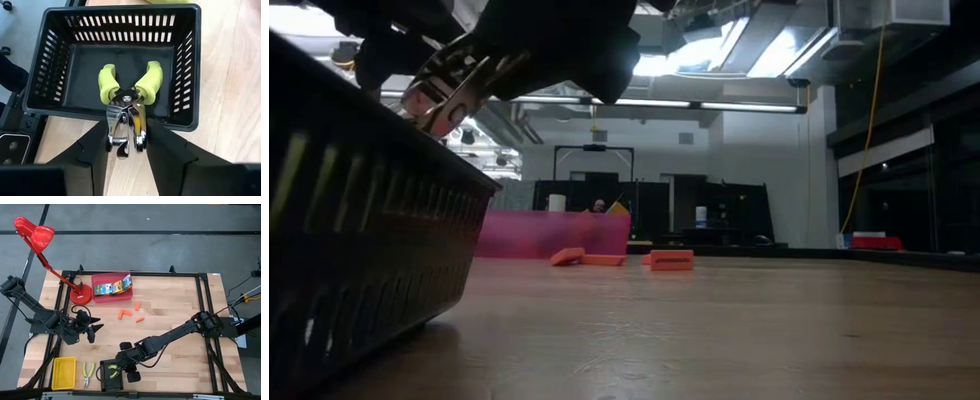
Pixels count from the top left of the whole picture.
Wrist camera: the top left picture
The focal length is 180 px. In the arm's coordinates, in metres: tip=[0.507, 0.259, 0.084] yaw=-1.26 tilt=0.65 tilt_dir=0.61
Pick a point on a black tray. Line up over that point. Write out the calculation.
Black tray: pixel (47, 65)
Spot straight below the gripper: (128, 126)
Error right in the image ≈ -0.093 m
Error up in the image ≈ 0.071 m
Image right, in the arm's axes = (cos(yaw), sin(yaw)) = (cos(-1.26), sin(-1.26)) = (0.306, -0.952)
Image up, in the arm's axes = (-sin(yaw), cos(yaw)) = (0.952, 0.306)
Move = error right · image right + error up · image up = -0.093 · (0.306, -0.952) + 0.071 · (0.952, 0.306) = (0.039, 0.110) m
Target = tip + move = (0.507, 0.259) + (0.039, 0.110) = (0.546, 0.369) m
Distance to move = √(0.039² + 0.110²) = 0.117 m
Lined up before moving (within 0.02 m)? 0.117 ≥ 0.02, so no
